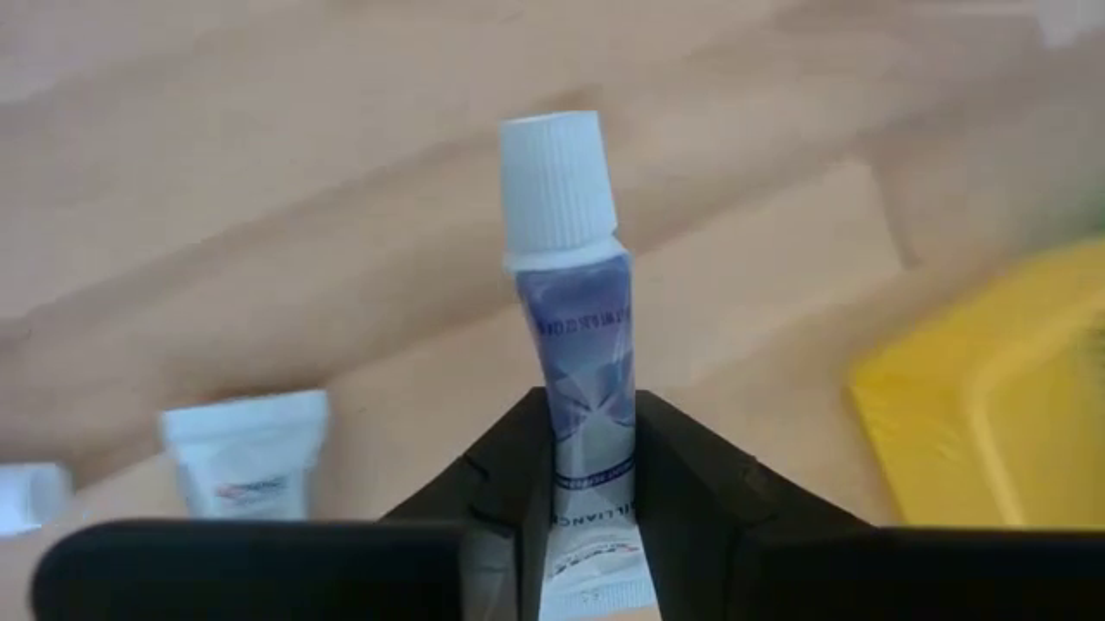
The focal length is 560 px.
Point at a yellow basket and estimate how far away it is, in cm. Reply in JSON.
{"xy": [979, 395], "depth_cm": 12.6}
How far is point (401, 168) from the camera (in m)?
0.15
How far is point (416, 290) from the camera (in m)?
0.16
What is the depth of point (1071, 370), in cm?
19.8
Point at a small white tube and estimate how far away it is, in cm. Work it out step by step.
Pixel: (244, 442)
Endpoints: (179, 471), (316, 453)
Size in pixels = √((316 − 179)² + (471 − 453)²) = 138 px
Actual size ≈ 3.3 cm
Depth = focal length × actual size ÷ size in pixels = 560 × 3.3 ÷ 138 = 13.4 cm
